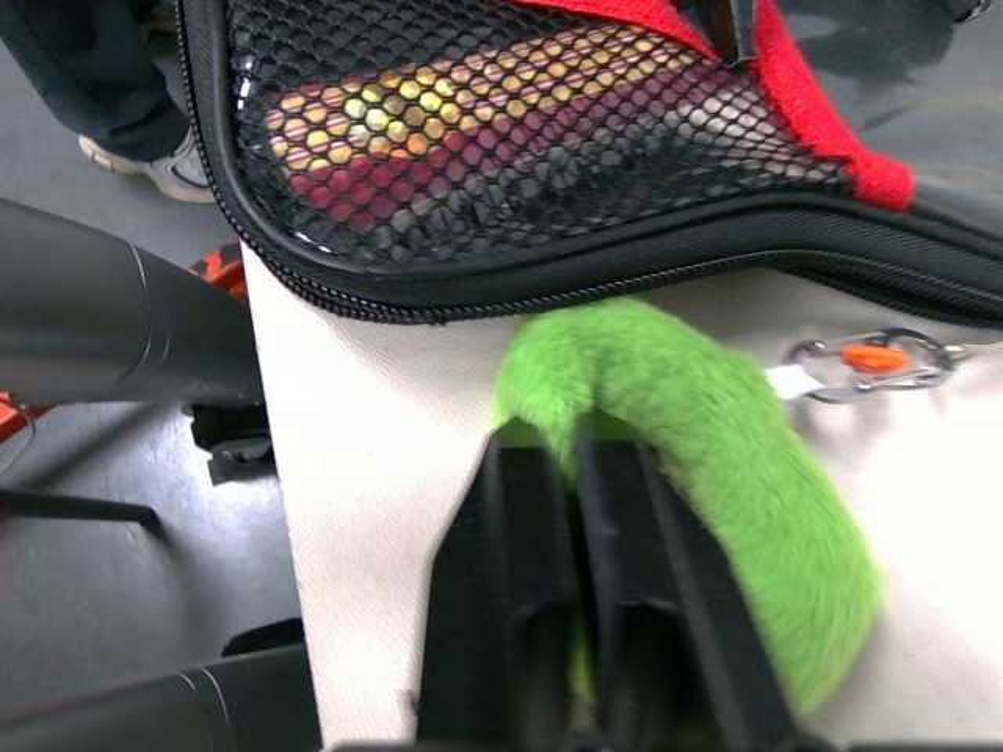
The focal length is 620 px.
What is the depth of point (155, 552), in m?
0.804
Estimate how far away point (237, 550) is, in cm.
80.2
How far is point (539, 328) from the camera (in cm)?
10.3
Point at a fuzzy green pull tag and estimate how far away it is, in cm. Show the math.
Pixel: (723, 439)
Edges: (540, 316), (870, 624)
Size in pixels = √((870 − 540)² + (624 − 316)²) = 451 px
Real size ≈ 7.1 cm
Depth = focal length × real size / size in pixels = 620 × 7.1 / 451 = 9.8 cm
